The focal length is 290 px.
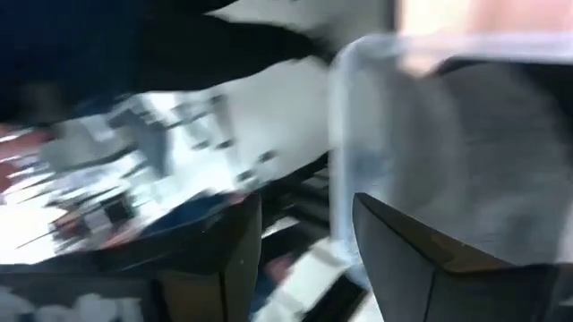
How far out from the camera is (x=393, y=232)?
0.076 m

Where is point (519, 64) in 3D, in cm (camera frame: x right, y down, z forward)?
(13.3, -5.4, 16.4)

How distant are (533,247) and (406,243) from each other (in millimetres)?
187

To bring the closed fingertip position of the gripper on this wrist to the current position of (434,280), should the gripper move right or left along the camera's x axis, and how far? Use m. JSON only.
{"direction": "right", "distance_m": 0.020}

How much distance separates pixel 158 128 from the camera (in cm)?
204.0

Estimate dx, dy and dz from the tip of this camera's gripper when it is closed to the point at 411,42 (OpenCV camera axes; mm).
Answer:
(72, -95, 80)

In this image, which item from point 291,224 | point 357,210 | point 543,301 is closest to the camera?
point 543,301

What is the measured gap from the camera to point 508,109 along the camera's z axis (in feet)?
0.583

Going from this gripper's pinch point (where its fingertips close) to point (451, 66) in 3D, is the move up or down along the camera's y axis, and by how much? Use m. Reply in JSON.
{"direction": "up", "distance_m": 0.079}

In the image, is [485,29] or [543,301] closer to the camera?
[543,301]

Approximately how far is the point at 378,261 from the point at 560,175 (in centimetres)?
16.2

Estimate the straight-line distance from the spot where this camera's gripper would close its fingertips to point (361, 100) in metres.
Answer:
0.161

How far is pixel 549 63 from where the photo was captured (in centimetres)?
15.3

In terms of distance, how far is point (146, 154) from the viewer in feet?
6.849

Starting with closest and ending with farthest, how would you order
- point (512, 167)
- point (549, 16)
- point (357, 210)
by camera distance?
1. point (357, 210)
2. point (512, 167)
3. point (549, 16)

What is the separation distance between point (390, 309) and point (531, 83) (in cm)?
16.5

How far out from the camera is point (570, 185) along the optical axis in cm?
17.0

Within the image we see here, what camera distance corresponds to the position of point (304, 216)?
57.5cm

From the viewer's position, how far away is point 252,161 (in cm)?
209.4

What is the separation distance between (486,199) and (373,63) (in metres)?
0.126

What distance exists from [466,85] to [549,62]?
1.65 inches

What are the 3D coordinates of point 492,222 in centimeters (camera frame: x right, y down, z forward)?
(14.4, 4.3, 20.0)

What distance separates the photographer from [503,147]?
7.30 inches

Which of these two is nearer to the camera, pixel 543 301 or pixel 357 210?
pixel 543 301

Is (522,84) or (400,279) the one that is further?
(522,84)

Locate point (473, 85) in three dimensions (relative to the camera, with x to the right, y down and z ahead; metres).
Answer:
(0.121, -0.048, 0.185)

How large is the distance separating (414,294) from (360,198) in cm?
3.9
